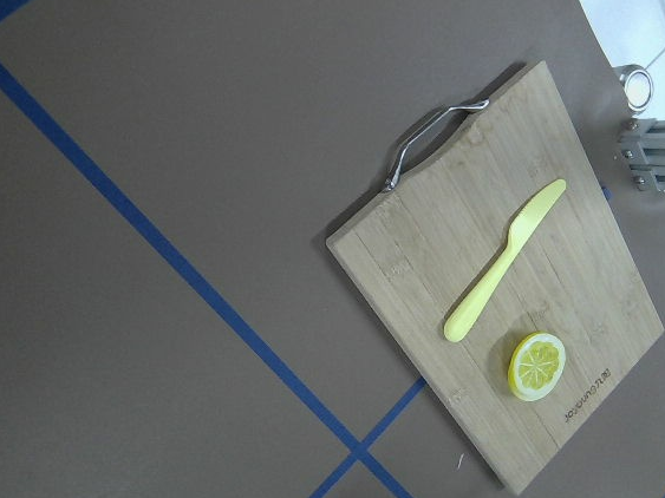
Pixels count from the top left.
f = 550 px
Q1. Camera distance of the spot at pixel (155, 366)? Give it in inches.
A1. It's roughly 14.9 inches from the lens.

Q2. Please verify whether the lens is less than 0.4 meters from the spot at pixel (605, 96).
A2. No.

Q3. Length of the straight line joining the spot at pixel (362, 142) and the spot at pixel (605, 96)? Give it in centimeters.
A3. About 25.4 centimeters apart.

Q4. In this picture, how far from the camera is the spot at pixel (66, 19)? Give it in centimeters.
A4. Roughly 32.3 centimeters from the viewpoint.

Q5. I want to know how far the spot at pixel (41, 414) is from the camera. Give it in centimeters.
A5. The depth is 35.6 centimeters.

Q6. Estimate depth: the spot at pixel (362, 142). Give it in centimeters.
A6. I'd say 41.4 centimeters.

